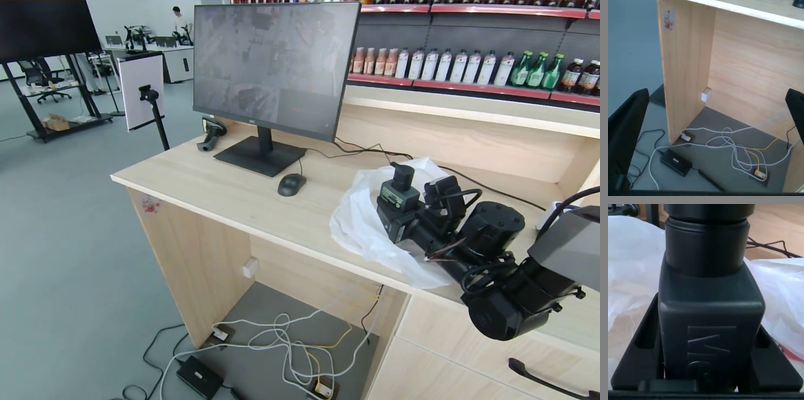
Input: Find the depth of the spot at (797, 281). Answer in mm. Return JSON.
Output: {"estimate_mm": 174}
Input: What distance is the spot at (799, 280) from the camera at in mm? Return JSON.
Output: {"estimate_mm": 174}
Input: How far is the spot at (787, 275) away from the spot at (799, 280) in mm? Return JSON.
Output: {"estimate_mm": 11}
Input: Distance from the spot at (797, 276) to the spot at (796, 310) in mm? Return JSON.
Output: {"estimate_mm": 32}
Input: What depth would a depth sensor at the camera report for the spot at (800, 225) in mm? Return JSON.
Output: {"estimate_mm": 360}
